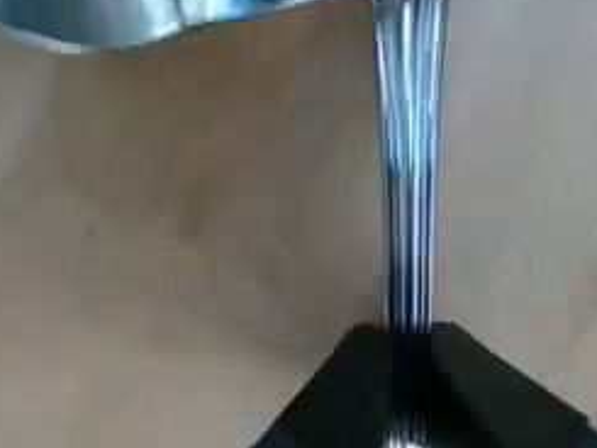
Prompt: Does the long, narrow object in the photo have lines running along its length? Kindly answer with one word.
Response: Yes

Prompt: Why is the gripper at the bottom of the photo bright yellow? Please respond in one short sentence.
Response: The gripper at the bottom of the photo is black, not bright yellow.

Prompt: Give the depth of the point at column 395, row 108 relative to the camera.
Response: 11.2 cm

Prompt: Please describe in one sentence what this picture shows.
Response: A black gripper holds a shiny, ridged metal handle above a tan surface, with part of a curved, shiny metallic object visible at the upper left.

Prompt: What distance is pixel column 369, row 93 from the camera at?
Response: 11.1 cm

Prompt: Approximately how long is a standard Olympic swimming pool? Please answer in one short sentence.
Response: A standard Olympic swimming pool is 50 metres long.

